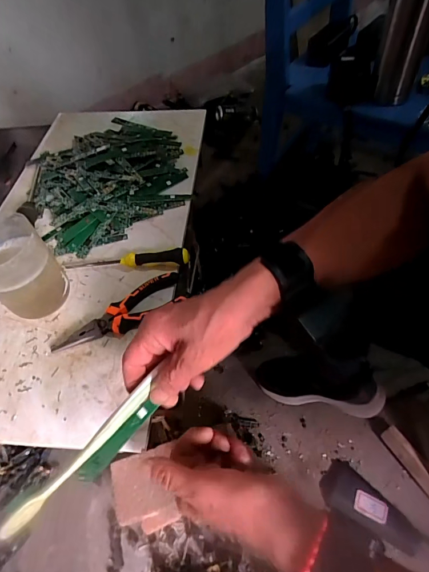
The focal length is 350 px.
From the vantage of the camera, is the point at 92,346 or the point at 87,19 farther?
the point at 87,19

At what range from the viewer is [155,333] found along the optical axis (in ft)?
0.96

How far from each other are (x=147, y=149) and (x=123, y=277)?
22.7 centimetres

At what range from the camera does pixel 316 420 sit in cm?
75.1

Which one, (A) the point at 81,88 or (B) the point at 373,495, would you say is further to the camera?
(A) the point at 81,88

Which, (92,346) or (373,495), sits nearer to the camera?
(373,495)

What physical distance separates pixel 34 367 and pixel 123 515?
37.2 centimetres

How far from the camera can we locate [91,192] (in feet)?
1.67

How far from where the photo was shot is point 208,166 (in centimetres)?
110.5

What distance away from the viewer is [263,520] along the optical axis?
260 millimetres

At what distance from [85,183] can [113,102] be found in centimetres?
85.8

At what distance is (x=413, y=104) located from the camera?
1.995 ft

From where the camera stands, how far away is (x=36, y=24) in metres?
0.93

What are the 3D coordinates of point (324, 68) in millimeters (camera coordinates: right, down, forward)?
(220, -436, 690)

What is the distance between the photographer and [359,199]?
315mm

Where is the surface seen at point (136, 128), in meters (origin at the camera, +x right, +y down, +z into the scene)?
(-0.137, -0.277, 0.610)

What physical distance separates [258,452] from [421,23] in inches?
30.91

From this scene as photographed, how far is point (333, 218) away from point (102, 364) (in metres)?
0.28

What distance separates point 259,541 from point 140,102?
1.24m

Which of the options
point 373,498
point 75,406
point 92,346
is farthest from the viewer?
point 92,346

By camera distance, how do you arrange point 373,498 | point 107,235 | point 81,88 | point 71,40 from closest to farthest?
1. point 373,498
2. point 107,235
3. point 71,40
4. point 81,88

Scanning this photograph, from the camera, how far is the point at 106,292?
43.8 centimetres

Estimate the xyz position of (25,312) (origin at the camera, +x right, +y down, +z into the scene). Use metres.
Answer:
(-0.217, 0.030, 0.409)
